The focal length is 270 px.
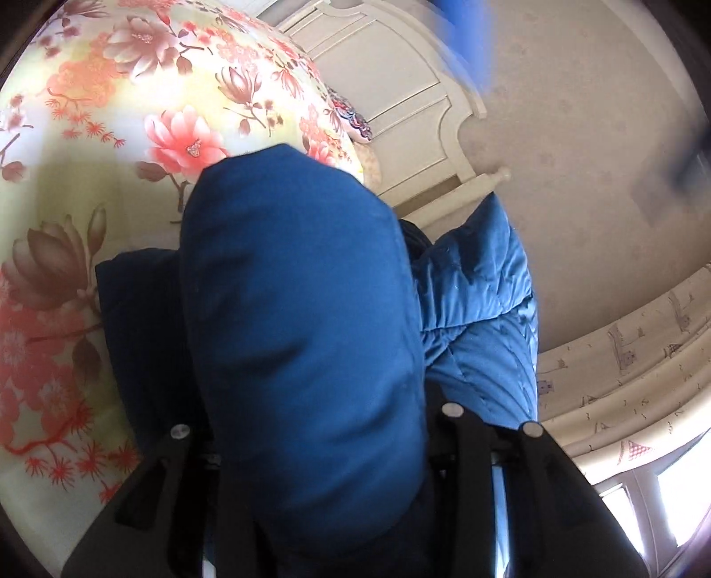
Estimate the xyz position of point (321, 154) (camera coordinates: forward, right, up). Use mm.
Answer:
(319, -43, 178)

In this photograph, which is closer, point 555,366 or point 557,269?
point 555,366

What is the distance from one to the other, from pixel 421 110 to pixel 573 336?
1228 millimetres

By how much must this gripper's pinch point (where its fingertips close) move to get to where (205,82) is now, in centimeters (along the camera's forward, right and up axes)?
(2.1, -12.3, 21.0)

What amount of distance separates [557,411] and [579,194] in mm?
891

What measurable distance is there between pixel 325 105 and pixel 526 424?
0.418 metres

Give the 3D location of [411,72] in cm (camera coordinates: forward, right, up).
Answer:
(94.6, 26.3, 102.5)

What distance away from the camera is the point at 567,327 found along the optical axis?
3.171 feet

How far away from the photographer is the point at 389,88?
1005mm

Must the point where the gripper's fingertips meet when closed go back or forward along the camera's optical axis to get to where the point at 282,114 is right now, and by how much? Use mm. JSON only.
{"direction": "forward", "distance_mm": 118}

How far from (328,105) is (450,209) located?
2.707 ft

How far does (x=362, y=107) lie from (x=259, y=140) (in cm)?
113.0

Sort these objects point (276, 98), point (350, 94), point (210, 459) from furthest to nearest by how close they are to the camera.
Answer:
point (350, 94) → point (276, 98) → point (210, 459)

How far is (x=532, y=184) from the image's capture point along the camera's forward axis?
92.0 cm

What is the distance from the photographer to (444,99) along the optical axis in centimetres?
93.4

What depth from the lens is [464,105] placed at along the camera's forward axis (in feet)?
2.988

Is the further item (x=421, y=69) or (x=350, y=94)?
(x=350, y=94)

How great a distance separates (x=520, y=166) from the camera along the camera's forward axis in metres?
0.921

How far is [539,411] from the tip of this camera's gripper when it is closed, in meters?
0.956

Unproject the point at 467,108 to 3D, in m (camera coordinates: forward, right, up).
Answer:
(0.910, 0.484, 0.793)

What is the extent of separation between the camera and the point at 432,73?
91.4cm

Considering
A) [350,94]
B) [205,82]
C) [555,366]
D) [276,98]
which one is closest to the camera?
[205,82]

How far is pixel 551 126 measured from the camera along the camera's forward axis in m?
0.808

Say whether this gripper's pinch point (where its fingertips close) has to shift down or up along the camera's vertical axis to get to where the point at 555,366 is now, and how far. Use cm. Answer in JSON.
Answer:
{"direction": "down", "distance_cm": 22.6}

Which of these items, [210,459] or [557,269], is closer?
[210,459]

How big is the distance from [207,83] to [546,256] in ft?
4.077

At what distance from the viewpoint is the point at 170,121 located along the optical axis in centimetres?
13.0
